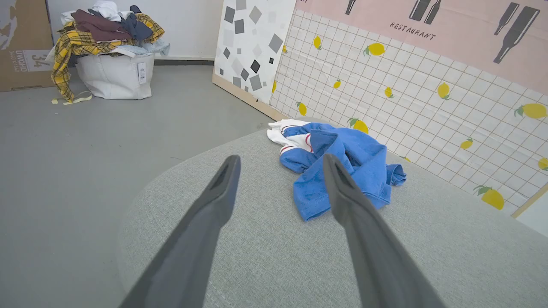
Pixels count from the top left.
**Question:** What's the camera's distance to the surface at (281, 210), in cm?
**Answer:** 27.9 cm

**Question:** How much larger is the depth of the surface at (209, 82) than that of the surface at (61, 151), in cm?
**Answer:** 87.0 cm

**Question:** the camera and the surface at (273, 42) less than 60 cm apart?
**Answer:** no

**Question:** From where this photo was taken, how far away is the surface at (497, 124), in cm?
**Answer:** 72.1 cm

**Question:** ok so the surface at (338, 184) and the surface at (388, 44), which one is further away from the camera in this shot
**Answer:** the surface at (388, 44)

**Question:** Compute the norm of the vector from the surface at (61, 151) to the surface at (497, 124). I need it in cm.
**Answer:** 159.8 cm

